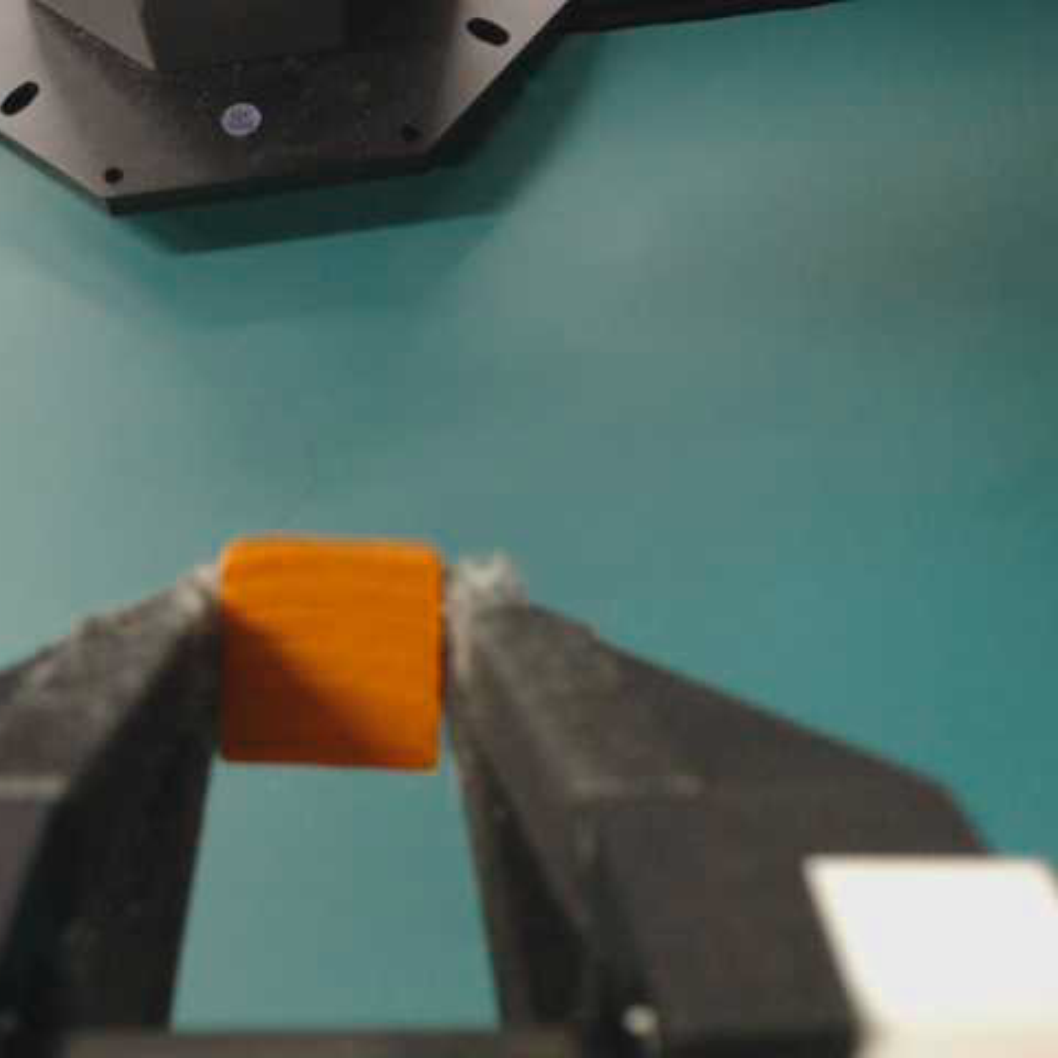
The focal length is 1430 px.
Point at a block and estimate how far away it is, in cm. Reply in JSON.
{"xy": [333, 657], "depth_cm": 14.7}
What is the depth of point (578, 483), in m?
0.314
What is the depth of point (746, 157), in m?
0.348
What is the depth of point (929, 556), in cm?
30.0
